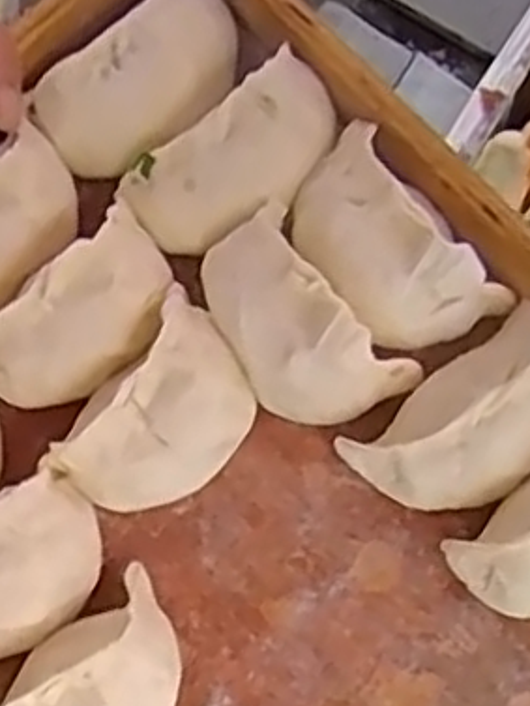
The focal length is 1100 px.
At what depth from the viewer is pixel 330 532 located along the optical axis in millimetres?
443

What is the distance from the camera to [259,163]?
17.54 inches

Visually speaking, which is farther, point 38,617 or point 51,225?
point 51,225

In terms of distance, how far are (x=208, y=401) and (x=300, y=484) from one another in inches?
2.21

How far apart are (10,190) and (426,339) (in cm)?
17.6

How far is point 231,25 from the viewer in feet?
1.637

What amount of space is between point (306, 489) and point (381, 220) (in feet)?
0.361

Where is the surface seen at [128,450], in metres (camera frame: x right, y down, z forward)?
(-0.054, 0.039, 0.429)

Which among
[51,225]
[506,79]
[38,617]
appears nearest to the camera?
[38,617]

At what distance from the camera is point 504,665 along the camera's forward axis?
1.381 ft

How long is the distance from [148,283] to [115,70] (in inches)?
3.55

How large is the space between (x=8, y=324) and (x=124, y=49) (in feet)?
0.403

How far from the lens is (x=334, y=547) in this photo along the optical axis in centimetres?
44.1

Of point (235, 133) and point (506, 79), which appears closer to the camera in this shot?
point (235, 133)

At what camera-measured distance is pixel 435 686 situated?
1.384ft

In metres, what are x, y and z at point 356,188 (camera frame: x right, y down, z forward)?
(0.035, -0.062, 0.444)

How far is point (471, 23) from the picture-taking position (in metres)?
1.872

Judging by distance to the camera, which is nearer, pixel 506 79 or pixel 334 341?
pixel 334 341

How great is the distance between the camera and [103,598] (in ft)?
1.450

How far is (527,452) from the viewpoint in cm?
42.0

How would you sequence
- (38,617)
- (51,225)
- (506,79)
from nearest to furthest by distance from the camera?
(38,617), (51,225), (506,79)

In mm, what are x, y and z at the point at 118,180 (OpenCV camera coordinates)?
(-62, -70, 479)

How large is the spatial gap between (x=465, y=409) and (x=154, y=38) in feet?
0.650
